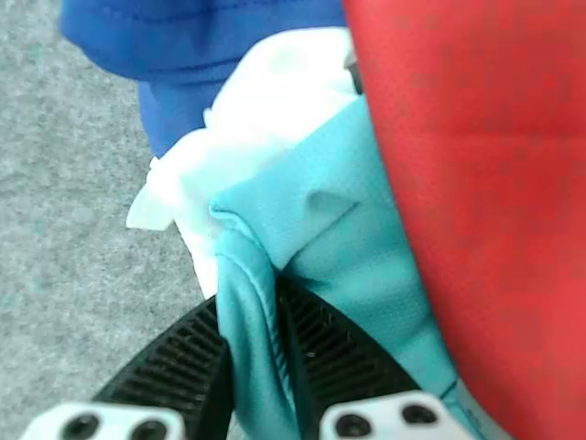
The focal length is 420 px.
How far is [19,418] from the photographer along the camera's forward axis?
5.00 inches

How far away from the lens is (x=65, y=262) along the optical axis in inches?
5.24

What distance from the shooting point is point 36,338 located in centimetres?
13.0

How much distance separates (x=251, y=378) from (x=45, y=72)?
0.12 meters

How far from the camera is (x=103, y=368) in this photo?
13.0cm

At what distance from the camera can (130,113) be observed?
139 mm

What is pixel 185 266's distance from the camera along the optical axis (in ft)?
0.44

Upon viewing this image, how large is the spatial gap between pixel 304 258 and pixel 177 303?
0.152 ft

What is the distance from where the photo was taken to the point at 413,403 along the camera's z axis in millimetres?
75

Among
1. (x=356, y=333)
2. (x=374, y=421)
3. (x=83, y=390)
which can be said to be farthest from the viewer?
(x=83, y=390)

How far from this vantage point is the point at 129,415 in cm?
7.2

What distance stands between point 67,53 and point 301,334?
120mm

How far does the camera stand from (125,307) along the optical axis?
13.2 centimetres

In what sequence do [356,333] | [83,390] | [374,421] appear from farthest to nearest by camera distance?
[83,390], [356,333], [374,421]

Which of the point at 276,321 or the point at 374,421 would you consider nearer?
the point at 374,421

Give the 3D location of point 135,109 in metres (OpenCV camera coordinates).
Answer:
(-0.049, -0.036, 0.140)

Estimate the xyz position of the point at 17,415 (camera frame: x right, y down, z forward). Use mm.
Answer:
(-81, 61, 127)

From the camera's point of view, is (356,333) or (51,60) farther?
(51,60)

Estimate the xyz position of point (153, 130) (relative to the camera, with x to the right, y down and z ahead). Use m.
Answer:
(-0.042, -0.028, 0.135)

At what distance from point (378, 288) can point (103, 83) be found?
0.362 feet

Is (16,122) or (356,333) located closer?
(356,333)

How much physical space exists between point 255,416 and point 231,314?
0.090 ft

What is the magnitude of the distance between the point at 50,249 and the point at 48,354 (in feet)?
0.11
